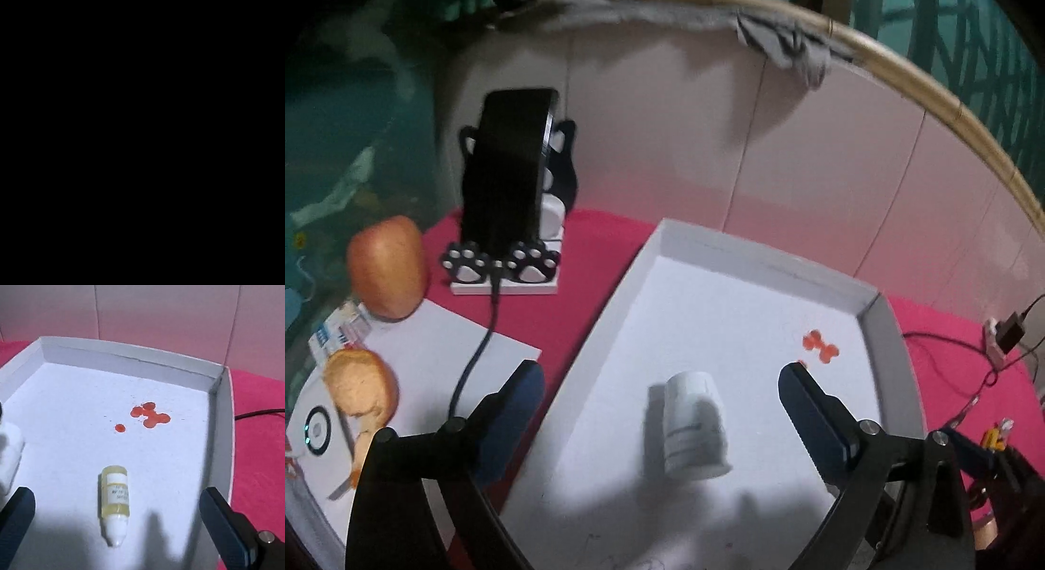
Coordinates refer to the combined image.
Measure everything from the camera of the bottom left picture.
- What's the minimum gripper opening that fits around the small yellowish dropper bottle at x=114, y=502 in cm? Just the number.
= 2.2
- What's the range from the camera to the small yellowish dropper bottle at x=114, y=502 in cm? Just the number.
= 15.6
